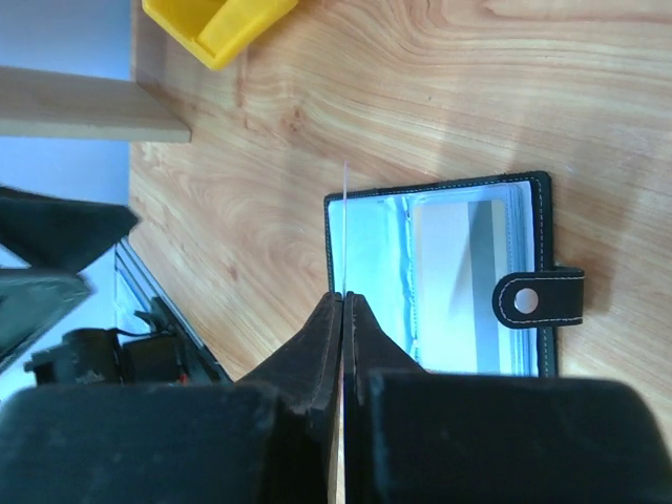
foreground pick, pixel (309, 345) vs pixel (323, 99) ... pixel (309, 345)
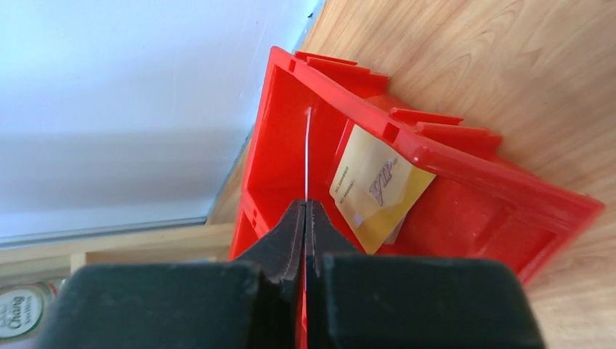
foreground pick, pixel (448, 105) vs pixel (258, 182) ... pixel (448, 105)
